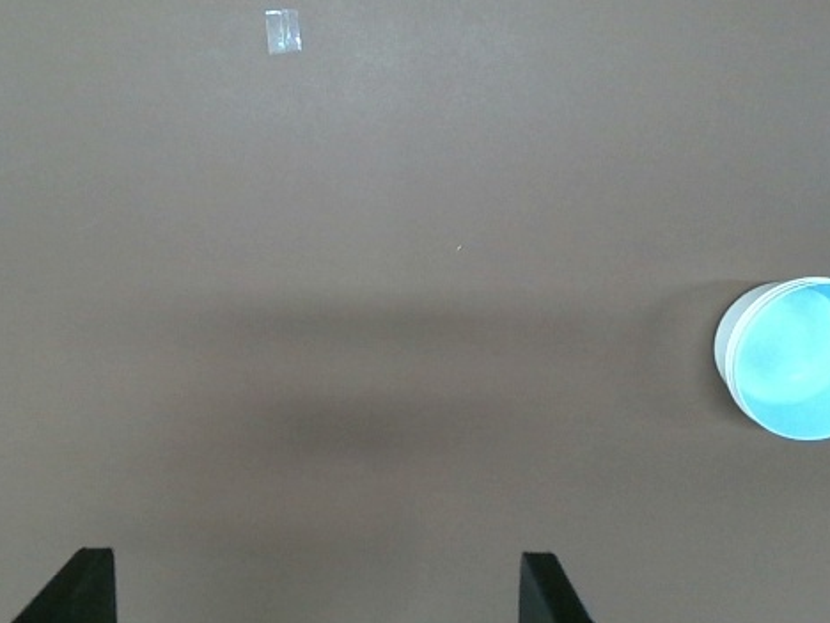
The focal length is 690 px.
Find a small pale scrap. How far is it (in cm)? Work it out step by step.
Location: (284, 32)
Edge pixels: (281, 10), (285, 54)
Span in pixels = sqrt((285 - 281)**2 + (54 - 10)**2) = 44 px
Real span ~ 3.2 cm
Distance = focal length * real span / span in pixels = 690 * 3.2 / 44 = 50.2 cm
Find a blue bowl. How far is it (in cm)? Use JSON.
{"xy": [809, 361], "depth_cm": 54.2}
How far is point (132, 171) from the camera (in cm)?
53.2
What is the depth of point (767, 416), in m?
0.538
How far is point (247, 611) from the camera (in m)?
0.615
